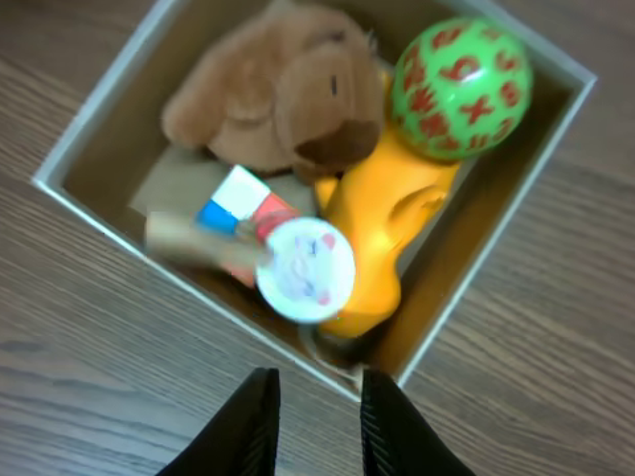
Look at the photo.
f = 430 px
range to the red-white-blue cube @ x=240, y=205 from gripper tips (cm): 16
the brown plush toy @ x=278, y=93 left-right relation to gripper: left
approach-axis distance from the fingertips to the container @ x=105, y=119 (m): 0.14
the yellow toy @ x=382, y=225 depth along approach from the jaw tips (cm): 14
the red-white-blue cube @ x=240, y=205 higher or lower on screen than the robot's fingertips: higher
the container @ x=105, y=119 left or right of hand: left
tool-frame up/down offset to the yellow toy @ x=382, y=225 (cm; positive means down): 2
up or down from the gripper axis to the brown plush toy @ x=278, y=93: up
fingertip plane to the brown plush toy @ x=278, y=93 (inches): 6
